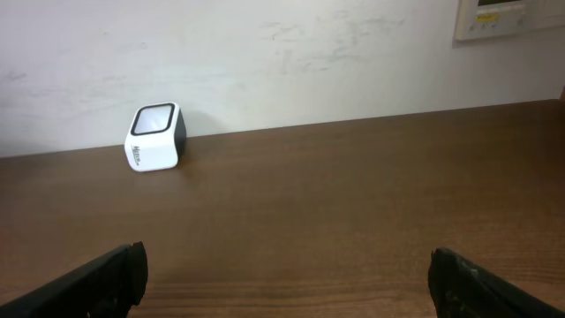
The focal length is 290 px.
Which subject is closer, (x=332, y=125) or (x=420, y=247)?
(x=420, y=247)

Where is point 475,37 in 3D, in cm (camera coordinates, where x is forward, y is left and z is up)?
(53.3, -36.8, 22.6)

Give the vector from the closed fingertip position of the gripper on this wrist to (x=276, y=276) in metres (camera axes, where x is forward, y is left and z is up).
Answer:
(0.200, 0.003, -0.088)

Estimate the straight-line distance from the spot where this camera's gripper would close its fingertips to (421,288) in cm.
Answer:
23.2

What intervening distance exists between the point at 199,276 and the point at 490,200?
0.362 meters

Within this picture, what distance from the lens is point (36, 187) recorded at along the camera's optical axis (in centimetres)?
52.3

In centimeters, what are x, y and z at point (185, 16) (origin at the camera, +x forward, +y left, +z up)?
(52.5, 17.4, 26.1)

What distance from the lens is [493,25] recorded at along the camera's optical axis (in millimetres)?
522

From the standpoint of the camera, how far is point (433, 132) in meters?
0.532

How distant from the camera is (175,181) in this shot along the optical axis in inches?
19.08

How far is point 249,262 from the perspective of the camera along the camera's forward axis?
1.033 feet

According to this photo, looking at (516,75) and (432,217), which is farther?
(516,75)

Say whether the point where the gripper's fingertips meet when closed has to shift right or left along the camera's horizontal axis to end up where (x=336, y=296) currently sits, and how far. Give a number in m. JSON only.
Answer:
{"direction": "right", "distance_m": 0.054}

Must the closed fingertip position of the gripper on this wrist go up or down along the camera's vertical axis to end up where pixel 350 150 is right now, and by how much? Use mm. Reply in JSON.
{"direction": "up", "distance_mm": 48}

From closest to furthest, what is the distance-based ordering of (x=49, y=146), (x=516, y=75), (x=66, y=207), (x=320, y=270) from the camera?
(x=320, y=270), (x=66, y=207), (x=516, y=75), (x=49, y=146)

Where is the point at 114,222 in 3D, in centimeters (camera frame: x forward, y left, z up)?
(40.6, 23.6, -9.2)

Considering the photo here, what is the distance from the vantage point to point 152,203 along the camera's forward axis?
437 mm

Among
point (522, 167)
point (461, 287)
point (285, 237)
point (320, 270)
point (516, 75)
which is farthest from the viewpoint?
point (516, 75)

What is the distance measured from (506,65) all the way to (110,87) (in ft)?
2.649

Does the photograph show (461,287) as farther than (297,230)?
No

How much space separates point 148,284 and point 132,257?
259 millimetres

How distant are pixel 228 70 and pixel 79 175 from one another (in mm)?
353

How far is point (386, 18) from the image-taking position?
1.722 feet

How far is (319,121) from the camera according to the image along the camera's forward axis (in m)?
0.630

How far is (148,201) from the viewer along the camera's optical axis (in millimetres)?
440

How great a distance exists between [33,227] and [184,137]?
0.285m
